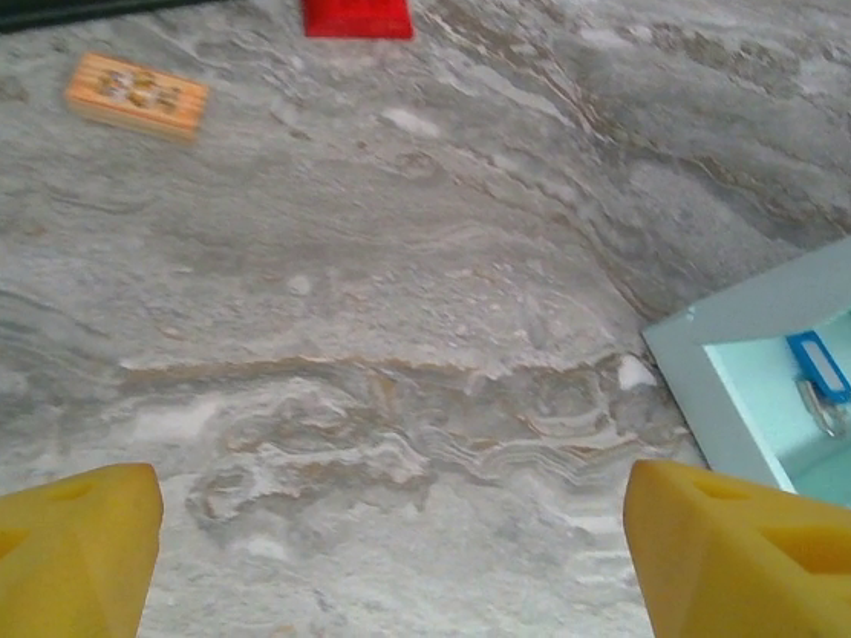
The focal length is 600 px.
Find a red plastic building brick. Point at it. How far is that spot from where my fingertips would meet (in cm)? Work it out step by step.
Where the fingertips would meet: at (390, 497), depth ≈ 9.3 cm
Red plastic building brick: at (349, 3), depth ≈ 33.0 cm
Forward = object depth − fingertip depth = 33.0 − 9.3 = 23.7 cm
Right of the fingertips ≈ -1.9 cm
Down from the fingertips ≈ -18.3 cm
Straight-line distance = √(forward² + right² + down²) = √(23.7² + (-1.9)² + (-18.3)²) = 30.0 cm
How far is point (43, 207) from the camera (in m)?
0.27
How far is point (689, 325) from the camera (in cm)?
28.4
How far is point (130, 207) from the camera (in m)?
0.28
